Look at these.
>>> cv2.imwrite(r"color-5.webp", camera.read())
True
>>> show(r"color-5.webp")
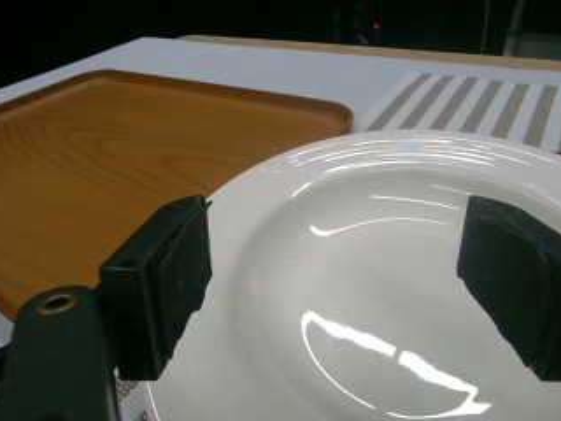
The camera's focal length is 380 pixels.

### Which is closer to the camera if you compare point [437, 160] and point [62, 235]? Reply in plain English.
Closer: point [437, 160]

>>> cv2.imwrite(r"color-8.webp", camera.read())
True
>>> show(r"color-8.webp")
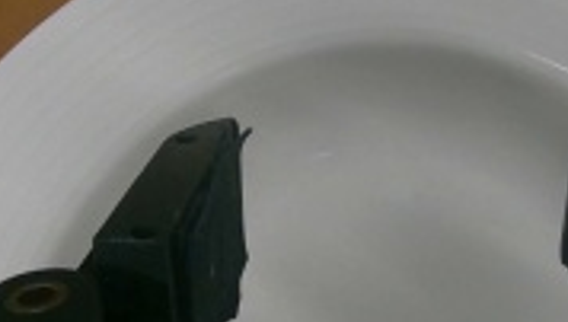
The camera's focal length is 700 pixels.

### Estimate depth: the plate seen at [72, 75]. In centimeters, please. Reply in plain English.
Approximately 14.8 cm.

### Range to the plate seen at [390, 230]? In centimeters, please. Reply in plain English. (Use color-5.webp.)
I'd estimate 19.6 cm.

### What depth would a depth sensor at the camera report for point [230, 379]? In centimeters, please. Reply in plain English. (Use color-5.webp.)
That's 13.1 cm.

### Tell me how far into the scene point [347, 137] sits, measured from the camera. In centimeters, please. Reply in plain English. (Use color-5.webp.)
Approximately 22.8 cm.

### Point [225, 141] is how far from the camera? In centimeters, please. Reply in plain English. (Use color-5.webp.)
Somewhere near 31.5 cm.

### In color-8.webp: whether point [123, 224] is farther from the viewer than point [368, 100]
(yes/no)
No

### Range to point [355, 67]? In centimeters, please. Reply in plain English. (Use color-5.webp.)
About 43.2 cm.

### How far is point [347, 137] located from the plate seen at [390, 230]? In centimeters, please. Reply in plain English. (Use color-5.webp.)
~6.5 cm

